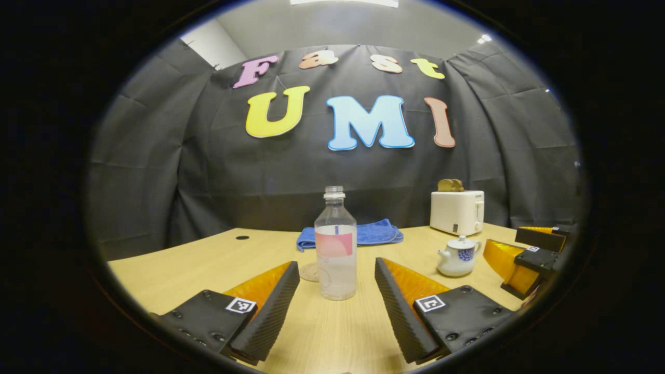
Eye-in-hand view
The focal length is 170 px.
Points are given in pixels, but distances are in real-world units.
* **the spot at pixel x=410, y=133 / the spot at pixel x=222, y=187 distance:** 38.4 inches
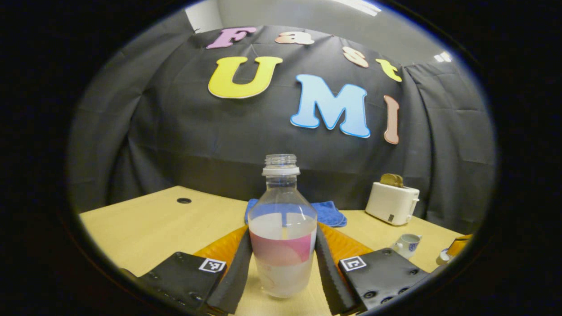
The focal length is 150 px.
* **the spot at pixel x=219, y=264 / the spot at pixel x=225, y=79 distance:** 29.7 inches
